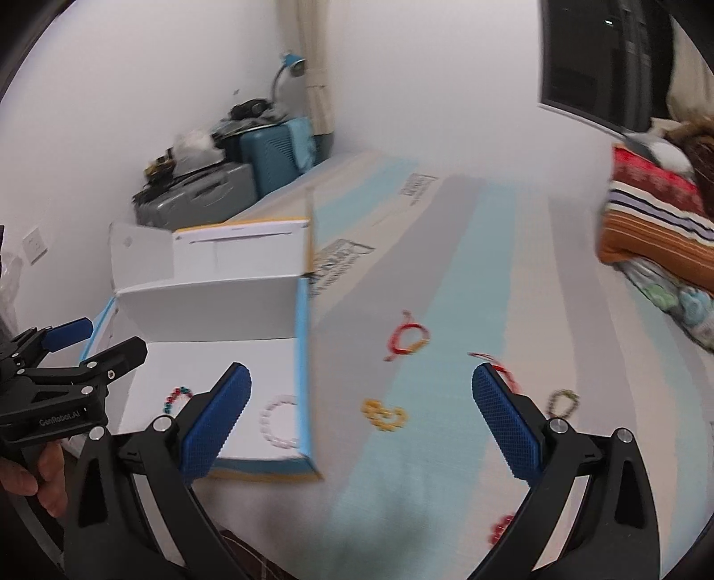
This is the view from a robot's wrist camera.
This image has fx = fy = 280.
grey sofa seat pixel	no grey sofa seat in this image
range to the surface at x=558, y=111	73.6 centimetres
measured depth of the mat at x=446, y=277	56.9 centimetres
camera range to the surface at x=363, y=465	27.3 centimetres
